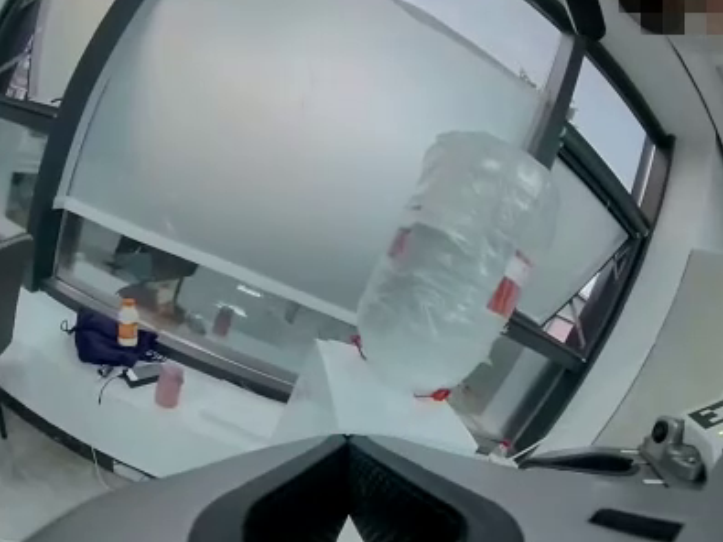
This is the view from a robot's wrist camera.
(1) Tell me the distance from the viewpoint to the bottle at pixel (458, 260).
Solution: 39 cm or so.
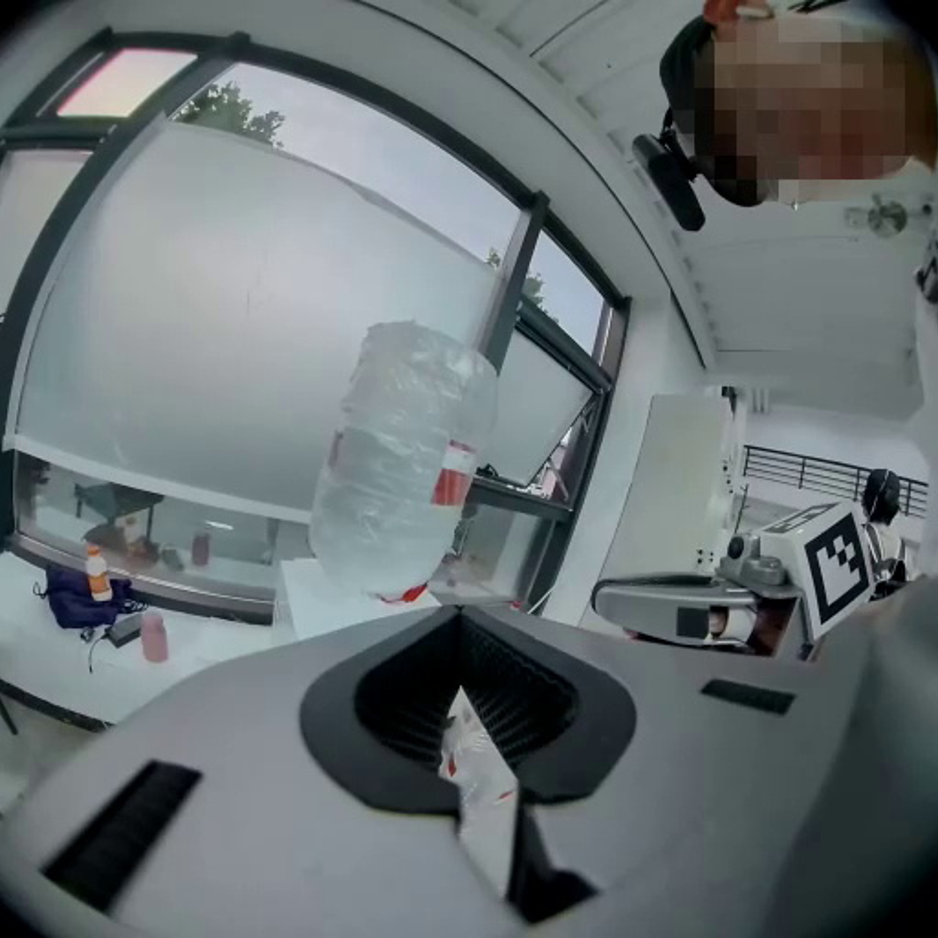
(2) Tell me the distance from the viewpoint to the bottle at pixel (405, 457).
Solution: 39 cm or so.
